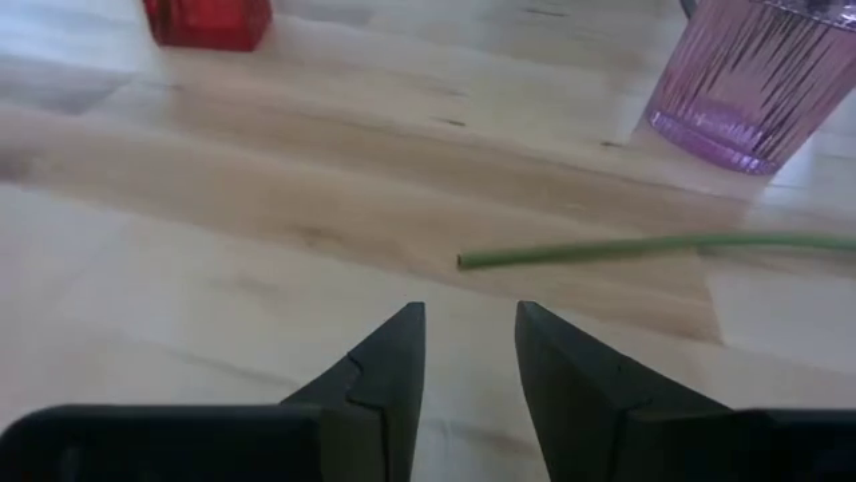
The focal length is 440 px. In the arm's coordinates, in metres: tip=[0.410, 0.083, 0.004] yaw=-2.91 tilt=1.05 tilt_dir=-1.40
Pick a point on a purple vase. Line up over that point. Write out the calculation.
Purple vase: at (759, 75)
Where the gripper would land: (456, 358)
Gap right in the picture ≈ 0.127 m
Gap up in the picture ≈ 0.114 m
Picture right, in the arm's axes = (cos(yaw), sin(yaw)) = (cos(-2.91), sin(-2.91)) = (-0.973, -0.230)
Picture up, in the arm's axes = (-sin(yaw), cos(yaw)) = (0.230, -0.973)
Move = gap right * picture right + gap up * picture up = 0.127 * (-0.973, -0.230) + 0.114 * (0.230, -0.973) = (-0.097, -0.140) m
New position = tip + move = (0.410, 0.083) + (-0.097, -0.140) = (0.313, -0.057) m
Length of the move = sqrt((-0.097)^2 + (-0.140)^2) = 0.170 m
Lined up to begin with (within 0.02 m)? 0.170 >= 0.02, so no
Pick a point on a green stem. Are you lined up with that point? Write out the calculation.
Green stem: at (581, 252)
Where the gripper would land: (456, 358)
Gap right in the picture ≈ 0.048 m
Gap up in the picture ≈ 0.044 m
Picture right, in the arm's axes = (cos(yaw), sin(yaw)) = (cos(-2.91), sin(-2.91)) = (-0.973, -0.230)
Picture up, in the arm's axes = (-sin(yaw), cos(yaw)) = (0.230, -0.973)
Move = gap right * picture right + gap up * picture up = 0.048 * (-0.973, -0.230) + 0.044 * (0.230, -0.973) = (-0.037, -0.054) m
New position = tip + move = (0.410, 0.083) + (-0.037, -0.054) = (0.373, 0.029) m
Length of the move = sqrt((-0.037)^2 + (-0.054)^2) = 0.065 m
Lined up (within 0.02 m)? 0.065 >= 0.02, so no
